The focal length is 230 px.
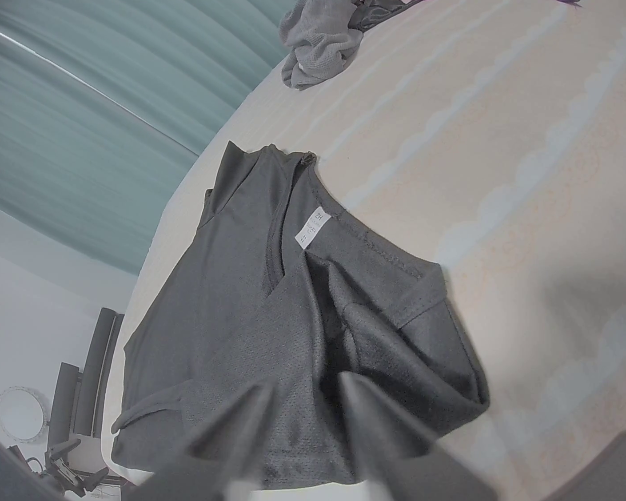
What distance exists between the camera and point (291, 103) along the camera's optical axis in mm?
382

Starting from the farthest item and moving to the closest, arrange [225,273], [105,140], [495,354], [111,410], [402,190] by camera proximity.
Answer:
[105,140] > [111,410] > [225,273] > [402,190] > [495,354]

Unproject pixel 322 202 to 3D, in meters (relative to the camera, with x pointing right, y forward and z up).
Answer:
(0.007, 0.177, 0.037)

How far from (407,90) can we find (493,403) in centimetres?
23.0

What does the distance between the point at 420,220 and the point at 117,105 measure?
1.94 metres

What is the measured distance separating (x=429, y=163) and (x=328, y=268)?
0.09m

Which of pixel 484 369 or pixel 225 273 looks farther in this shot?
pixel 225 273

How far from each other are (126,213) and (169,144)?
2.721 feet

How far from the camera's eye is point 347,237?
0.477ft

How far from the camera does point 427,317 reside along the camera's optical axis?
0.09 metres

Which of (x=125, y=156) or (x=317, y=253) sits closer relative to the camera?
(x=317, y=253)

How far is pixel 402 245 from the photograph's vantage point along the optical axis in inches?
4.74

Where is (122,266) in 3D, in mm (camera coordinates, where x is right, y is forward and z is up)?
(-2124, 2092, -166)

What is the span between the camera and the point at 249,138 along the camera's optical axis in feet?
1.51

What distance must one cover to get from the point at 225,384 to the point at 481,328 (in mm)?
150

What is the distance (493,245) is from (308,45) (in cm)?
40.0

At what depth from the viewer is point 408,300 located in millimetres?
95

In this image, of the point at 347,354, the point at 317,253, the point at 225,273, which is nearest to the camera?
the point at 347,354

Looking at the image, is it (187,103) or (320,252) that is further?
(187,103)

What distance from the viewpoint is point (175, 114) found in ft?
4.16

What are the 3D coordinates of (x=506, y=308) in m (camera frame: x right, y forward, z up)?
(0.077, 0.074, -0.022)

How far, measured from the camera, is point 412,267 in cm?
10.8

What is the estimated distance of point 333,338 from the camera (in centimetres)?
11.0
